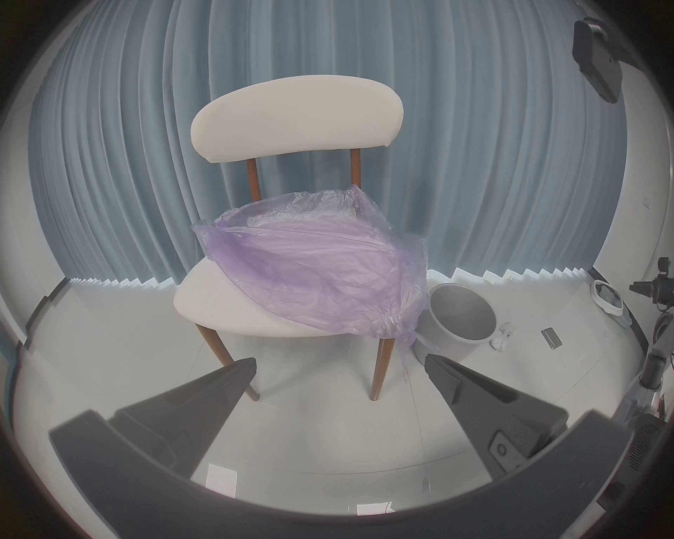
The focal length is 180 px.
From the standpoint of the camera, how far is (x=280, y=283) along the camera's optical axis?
8.59 inches

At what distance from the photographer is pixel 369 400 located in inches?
18.87

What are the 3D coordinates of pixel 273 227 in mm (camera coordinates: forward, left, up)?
(369, 136, 90)

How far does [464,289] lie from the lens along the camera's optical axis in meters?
0.528

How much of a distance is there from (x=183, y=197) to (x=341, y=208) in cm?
68.4

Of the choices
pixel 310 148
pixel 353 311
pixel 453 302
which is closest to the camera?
pixel 353 311

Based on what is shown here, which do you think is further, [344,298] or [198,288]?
[198,288]

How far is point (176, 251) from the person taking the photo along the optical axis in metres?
0.723

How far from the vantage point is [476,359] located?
54.5cm

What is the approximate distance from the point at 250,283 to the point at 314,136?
37.6 centimetres

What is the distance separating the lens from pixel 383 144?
0.363 meters

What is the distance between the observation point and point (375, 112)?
31.1 centimetres

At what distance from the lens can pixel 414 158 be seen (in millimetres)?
621

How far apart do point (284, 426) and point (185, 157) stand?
0.974 metres

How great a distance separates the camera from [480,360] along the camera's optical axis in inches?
21.18

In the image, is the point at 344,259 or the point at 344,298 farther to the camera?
the point at 344,259

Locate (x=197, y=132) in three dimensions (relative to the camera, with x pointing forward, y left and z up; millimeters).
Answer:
(281, 313, 306)

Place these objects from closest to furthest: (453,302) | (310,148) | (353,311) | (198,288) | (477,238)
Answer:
(353,311)
(198,288)
(310,148)
(453,302)
(477,238)

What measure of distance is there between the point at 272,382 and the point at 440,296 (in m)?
0.626

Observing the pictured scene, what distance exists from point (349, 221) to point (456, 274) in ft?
2.916

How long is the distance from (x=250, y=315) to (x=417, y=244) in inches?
11.30

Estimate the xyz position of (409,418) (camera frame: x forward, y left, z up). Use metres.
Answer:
(0.421, -0.212, -0.440)

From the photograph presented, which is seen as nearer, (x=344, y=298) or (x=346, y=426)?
(x=344, y=298)
